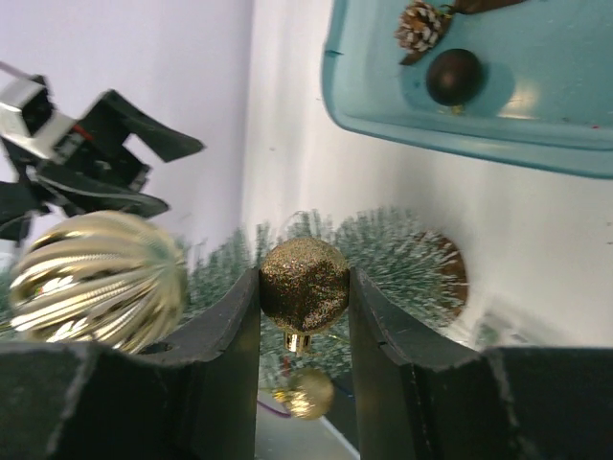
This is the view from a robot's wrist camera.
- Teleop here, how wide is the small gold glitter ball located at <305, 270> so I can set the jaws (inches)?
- 1.4 inches
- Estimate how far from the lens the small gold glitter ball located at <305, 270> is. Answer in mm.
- 135 millimetres
